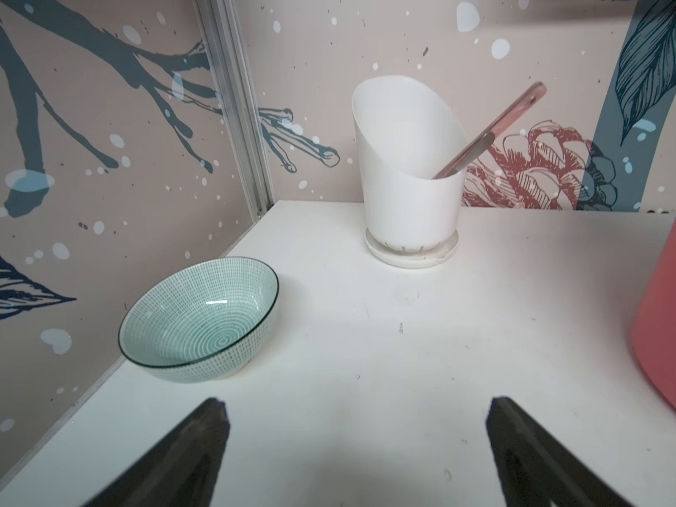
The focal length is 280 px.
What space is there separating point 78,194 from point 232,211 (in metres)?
0.232

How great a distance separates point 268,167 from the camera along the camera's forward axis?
54.8 centimetres

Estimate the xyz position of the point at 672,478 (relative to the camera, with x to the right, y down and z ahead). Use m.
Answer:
(0.192, 0.121, 0.152)

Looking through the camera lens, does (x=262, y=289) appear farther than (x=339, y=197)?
No

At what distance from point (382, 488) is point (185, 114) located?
0.454m

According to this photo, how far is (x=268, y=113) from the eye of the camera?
1.636 ft

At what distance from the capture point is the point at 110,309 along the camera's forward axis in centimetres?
32.8

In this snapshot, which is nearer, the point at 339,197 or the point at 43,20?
the point at 43,20

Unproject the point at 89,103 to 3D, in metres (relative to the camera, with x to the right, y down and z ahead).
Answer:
(-0.243, -0.138, 0.296)

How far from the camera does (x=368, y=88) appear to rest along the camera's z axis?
1.003ft

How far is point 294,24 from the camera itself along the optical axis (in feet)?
1.385

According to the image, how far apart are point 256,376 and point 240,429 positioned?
39 millimetres

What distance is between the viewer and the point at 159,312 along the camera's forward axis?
0.247 meters

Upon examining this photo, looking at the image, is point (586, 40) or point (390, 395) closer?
point (390, 395)

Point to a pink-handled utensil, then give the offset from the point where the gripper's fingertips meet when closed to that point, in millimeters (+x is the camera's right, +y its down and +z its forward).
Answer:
(501, 123), offset (138, -156, 144)

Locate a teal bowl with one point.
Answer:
(199, 320)

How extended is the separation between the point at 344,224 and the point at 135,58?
11.98 inches

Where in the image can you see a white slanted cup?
(410,176)

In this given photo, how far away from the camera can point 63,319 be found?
0.288 metres

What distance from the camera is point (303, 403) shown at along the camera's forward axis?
0.709 feet
